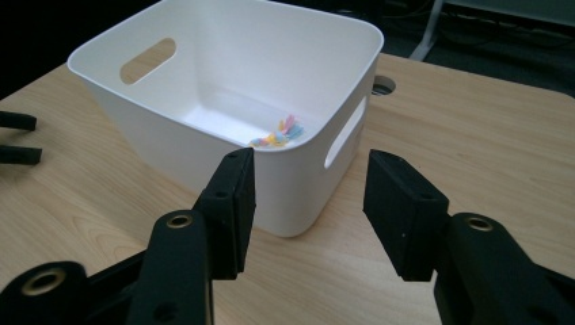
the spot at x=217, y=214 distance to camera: 3 in
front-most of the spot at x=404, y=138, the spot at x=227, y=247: the spot at x=227, y=247
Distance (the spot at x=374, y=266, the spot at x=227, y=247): 9 in
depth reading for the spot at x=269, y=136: 14 in
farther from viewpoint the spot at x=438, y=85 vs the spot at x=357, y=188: the spot at x=438, y=85
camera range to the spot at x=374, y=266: 11 in
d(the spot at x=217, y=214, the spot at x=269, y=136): 12 in
